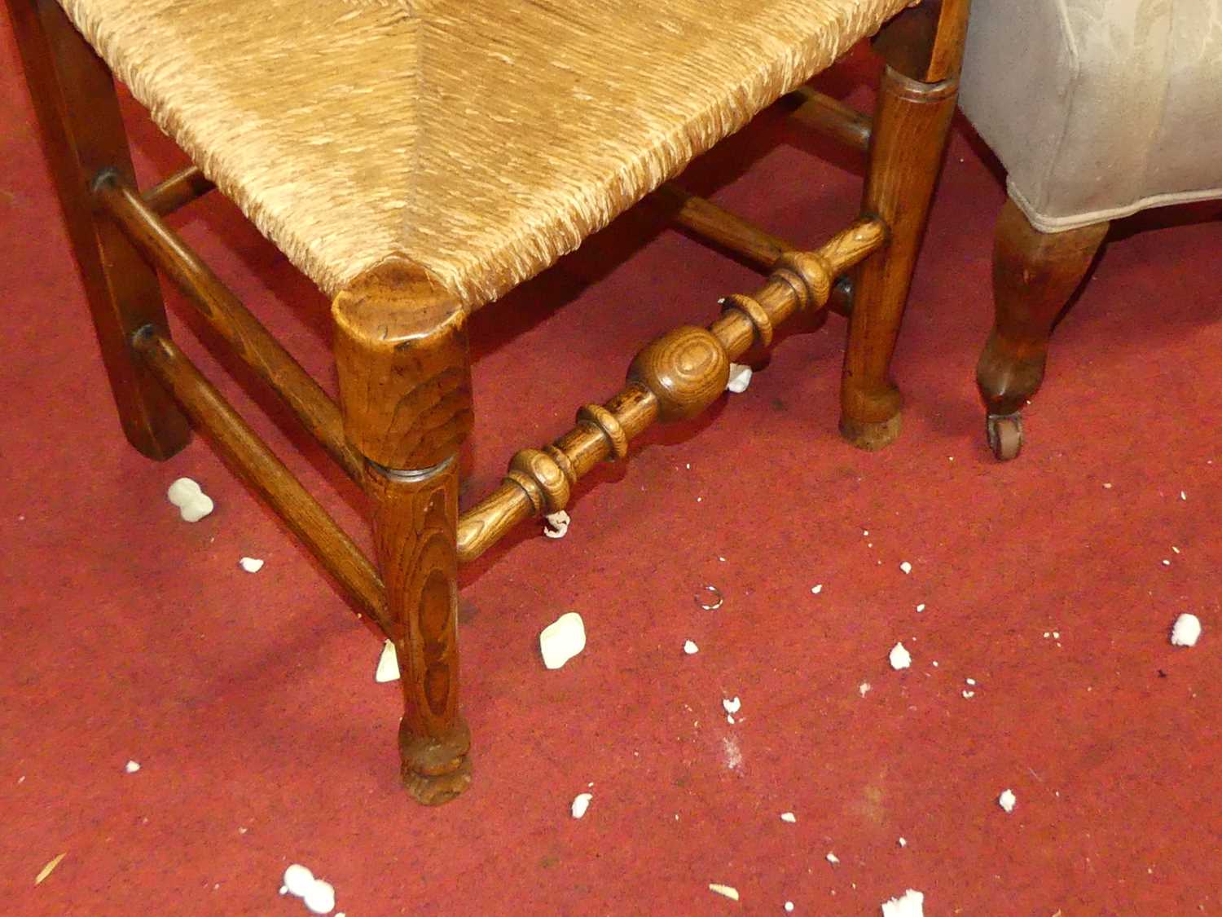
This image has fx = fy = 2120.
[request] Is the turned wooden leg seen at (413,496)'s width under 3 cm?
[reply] No
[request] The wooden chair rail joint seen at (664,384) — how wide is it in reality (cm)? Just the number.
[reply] 6
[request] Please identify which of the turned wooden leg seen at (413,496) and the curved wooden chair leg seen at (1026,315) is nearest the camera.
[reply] turned wooden leg
